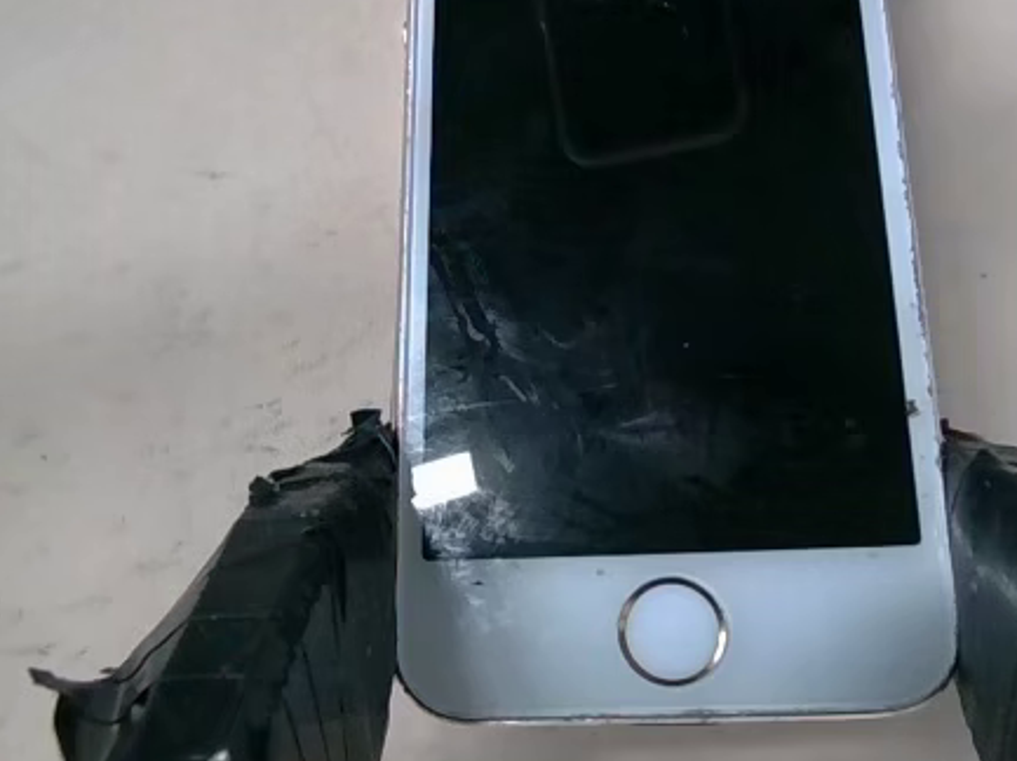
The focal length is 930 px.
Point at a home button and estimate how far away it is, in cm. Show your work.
Pixel: (672, 630)
Endpoints: (618, 631), (726, 631)
Size in pixels = 726 - 618 = 108 px
Physical size ≈ 1.0 cm
Distance from the camera = focal length · physical size / size in pixels = 930 · 1.0 / 108 = 8.6 cm
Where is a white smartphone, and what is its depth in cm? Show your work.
Pixel: (672, 477)
Endpoints: (405, 277), (917, 277)
Size in pixels = 917 - 405 = 512 px
Physical size ≈ 5.4 cm
Distance from the camera = focal length · physical size / size in pixels = 930 · 5.4 / 512 = 9.8 cm
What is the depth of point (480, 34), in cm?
10.7
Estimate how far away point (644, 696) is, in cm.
8.8
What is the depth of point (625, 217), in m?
0.100
